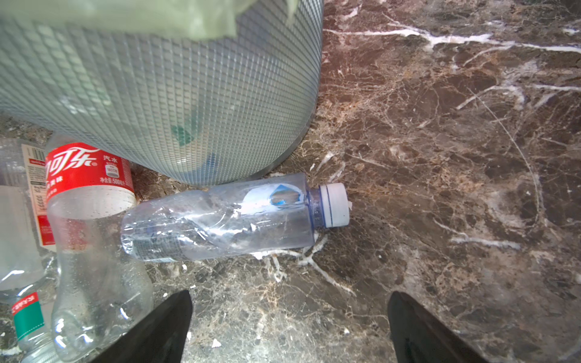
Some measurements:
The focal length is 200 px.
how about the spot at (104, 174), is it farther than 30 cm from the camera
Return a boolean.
false
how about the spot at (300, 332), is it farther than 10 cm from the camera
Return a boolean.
true
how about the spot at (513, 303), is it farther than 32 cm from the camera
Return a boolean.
false
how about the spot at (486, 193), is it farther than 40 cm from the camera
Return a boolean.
false
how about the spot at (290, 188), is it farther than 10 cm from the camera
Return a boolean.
true
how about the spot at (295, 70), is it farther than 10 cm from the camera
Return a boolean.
true
